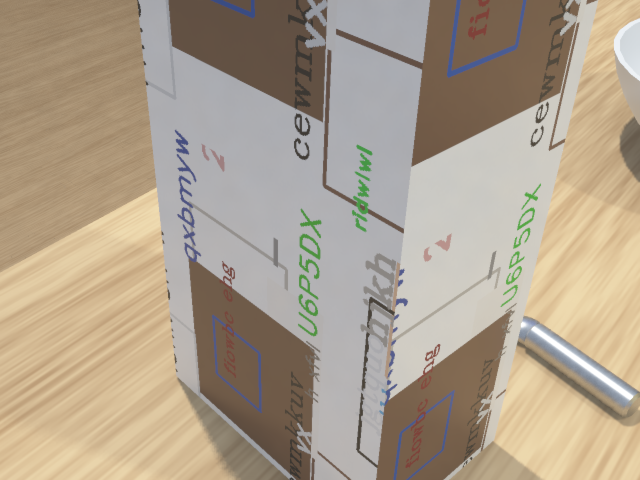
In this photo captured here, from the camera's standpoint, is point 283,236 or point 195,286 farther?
point 195,286

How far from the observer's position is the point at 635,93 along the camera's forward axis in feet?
1.278

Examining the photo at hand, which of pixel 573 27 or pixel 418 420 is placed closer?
pixel 573 27

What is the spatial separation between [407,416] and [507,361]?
5.0 cm

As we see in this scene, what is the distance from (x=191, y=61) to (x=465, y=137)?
7.6 cm

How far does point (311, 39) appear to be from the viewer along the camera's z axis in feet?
0.537

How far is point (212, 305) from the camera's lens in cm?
24.4

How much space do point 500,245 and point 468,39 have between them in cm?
6.7

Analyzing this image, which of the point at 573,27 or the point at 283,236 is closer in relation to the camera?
the point at 573,27

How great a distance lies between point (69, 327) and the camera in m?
0.309

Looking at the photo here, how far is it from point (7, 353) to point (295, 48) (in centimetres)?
18.9

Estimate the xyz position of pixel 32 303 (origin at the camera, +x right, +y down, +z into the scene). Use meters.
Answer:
(-0.117, 0.026, 0.320)

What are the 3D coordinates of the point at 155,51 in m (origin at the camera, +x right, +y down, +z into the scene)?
(-0.044, -0.050, 0.211)

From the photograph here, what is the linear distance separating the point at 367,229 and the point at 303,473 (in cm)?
10.3

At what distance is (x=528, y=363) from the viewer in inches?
11.82

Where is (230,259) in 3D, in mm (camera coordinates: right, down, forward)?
(-26, 6, 225)

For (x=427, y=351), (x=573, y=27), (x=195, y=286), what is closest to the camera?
(x=573, y=27)

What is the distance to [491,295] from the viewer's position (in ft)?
0.697

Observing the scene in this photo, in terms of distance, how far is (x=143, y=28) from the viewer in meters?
0.211

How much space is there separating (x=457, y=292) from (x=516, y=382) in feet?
0.360

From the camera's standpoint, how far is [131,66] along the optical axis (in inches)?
95.27

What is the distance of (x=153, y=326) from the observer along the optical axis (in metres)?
0.311

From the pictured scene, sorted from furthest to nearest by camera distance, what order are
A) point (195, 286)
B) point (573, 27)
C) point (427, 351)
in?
1. point (195, 286)
2. point (427, 351)
3. point (573, 27)
